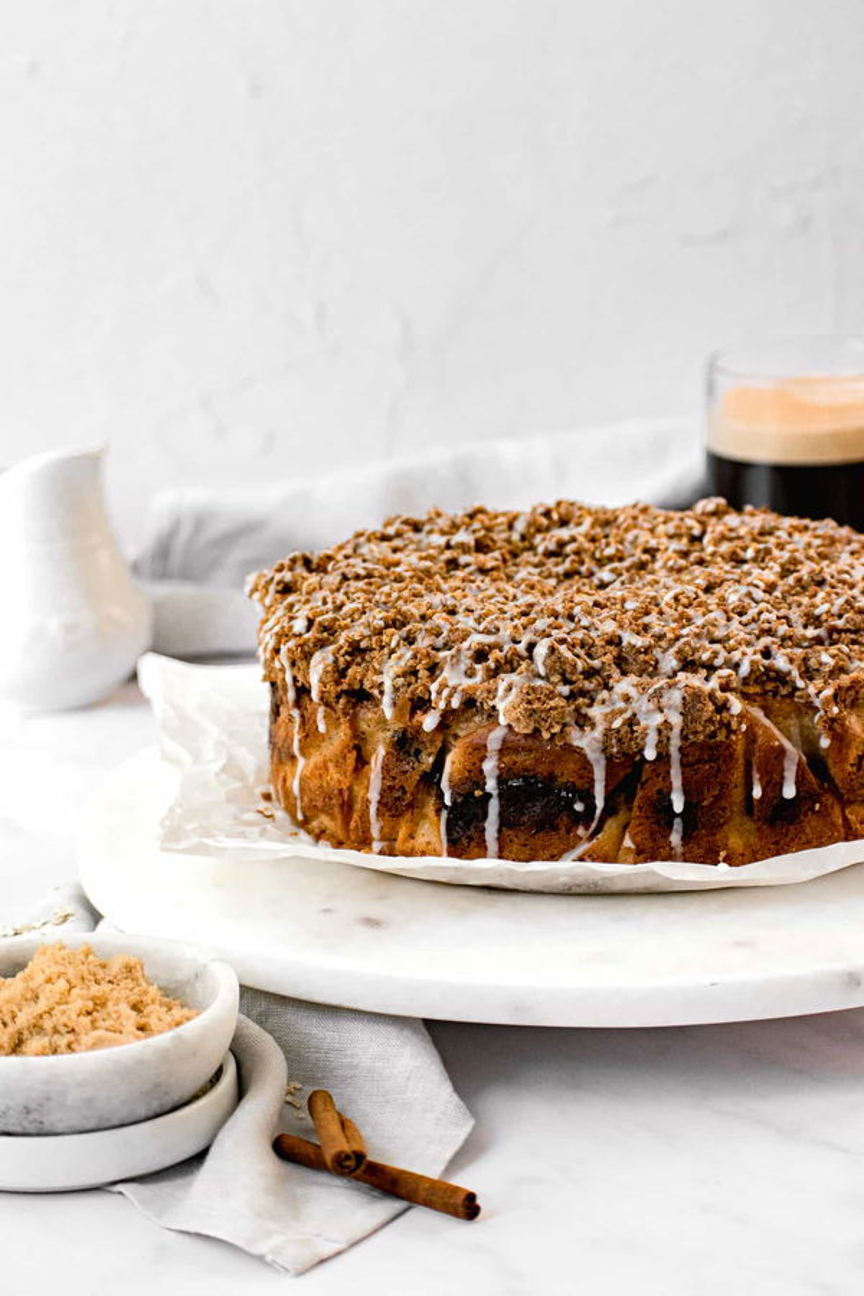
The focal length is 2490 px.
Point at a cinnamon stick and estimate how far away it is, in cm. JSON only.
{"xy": [388, 1180], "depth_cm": 84.8}
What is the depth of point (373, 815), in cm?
101.8
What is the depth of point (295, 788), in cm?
104.9
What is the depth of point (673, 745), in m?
0.980
